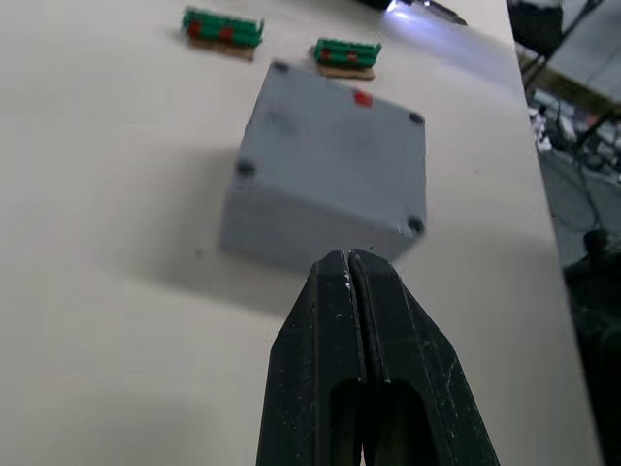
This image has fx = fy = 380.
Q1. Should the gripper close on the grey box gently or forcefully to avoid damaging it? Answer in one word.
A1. Gently

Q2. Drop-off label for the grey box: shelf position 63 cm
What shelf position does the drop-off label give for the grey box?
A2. 63 cm

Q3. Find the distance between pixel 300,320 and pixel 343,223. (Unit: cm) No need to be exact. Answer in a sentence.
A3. As the crow flies, pixel 300,320 to pixel 343,223 is 7 cm.

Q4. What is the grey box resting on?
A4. The grey box is resting on a pale tabletop.

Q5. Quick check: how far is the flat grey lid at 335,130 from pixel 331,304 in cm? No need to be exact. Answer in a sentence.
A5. The distance from the flat grey lid at 335,130 to pixel 331,304 is 9 cm.

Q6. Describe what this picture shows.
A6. A dark gripper points toward a grey box on a pale table, with two small green parts behind it and blurry clutter off to the right.

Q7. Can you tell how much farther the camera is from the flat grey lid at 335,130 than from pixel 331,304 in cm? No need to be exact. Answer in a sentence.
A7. The depth offset of the flat grey lid at 335,130 relative to pixel 331,304 is 8 cm.

